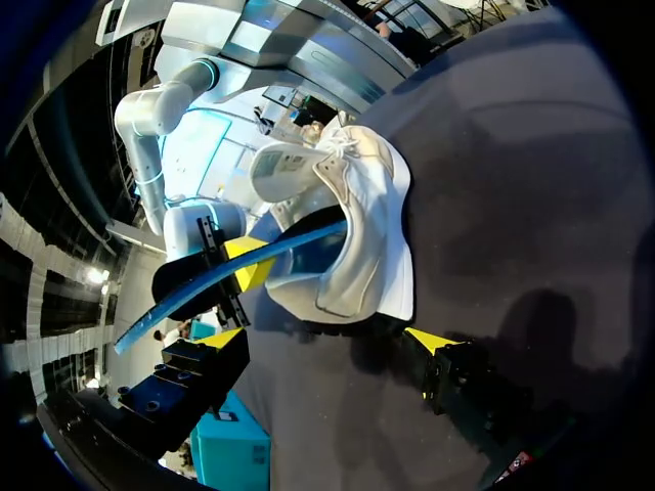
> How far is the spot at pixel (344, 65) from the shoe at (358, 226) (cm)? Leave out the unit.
63.4
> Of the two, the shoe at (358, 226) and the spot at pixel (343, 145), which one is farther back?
spot at pixel (343, 145)
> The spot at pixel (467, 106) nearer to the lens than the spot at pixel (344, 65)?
Yes.
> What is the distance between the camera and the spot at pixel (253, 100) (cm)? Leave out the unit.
242.0
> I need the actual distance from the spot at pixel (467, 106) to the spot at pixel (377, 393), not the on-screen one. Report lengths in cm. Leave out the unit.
33.4
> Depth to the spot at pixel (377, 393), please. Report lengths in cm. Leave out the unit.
17.5
